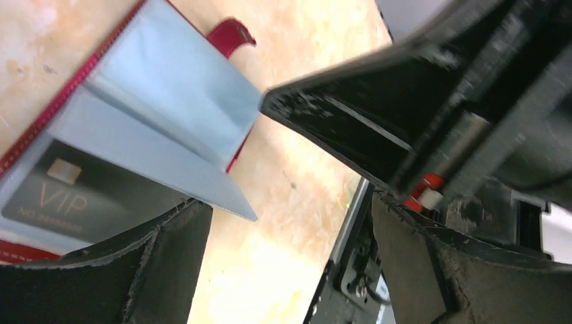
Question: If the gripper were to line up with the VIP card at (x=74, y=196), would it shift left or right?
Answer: left

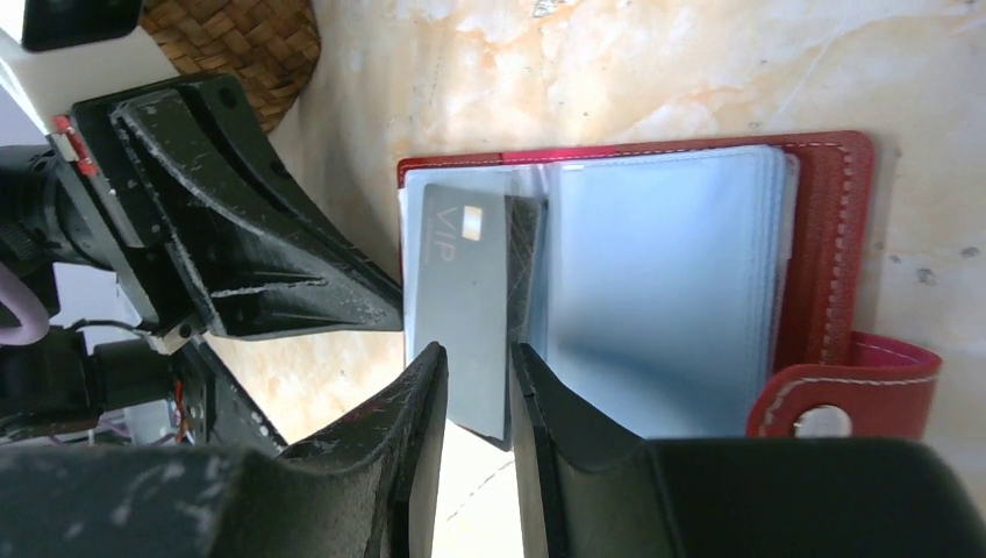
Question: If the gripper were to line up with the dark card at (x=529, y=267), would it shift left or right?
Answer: right

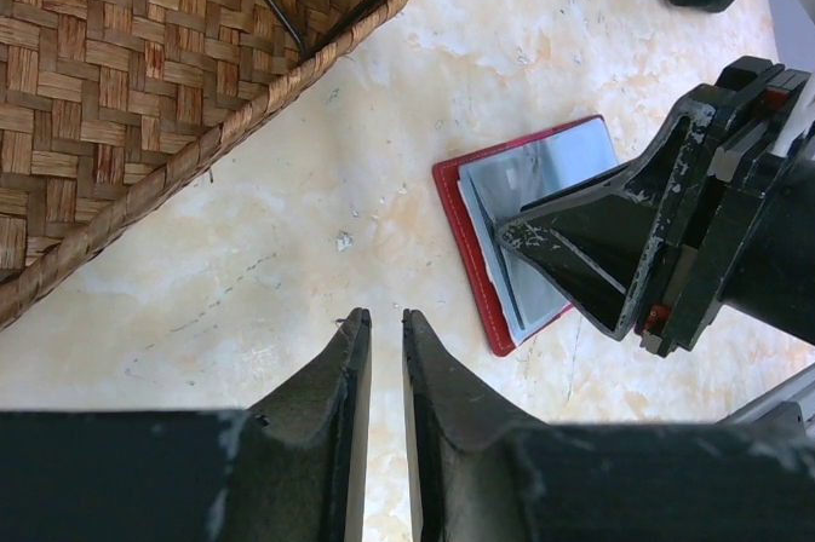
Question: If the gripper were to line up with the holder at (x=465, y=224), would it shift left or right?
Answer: right

